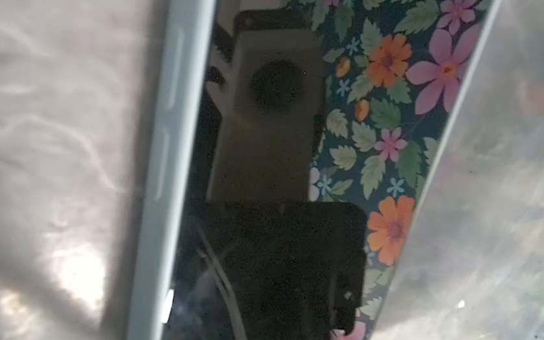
How far is point (66, 157) from me, looking through this camera? Report lengths in centimetres. Format: JSON
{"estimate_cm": 6.3}
Taking depth into account, what's the distance between point (470, 42) and point (480, 307)? Report lengths in centimetres. Format: JSON
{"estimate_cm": 18.3}
What's the range from the camera to point (121, 161)? Report lengths in centimetres. Format: JSON
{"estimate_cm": 7.0}
For point (470, 42) and point (454, 216), whose distance to the camera is larger? Format: JSON
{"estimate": "point (454, 216)"}
dist point (121, 161) to point (66, 157)? Report lengths in centimetres. Format: JSON
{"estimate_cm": 1.0}
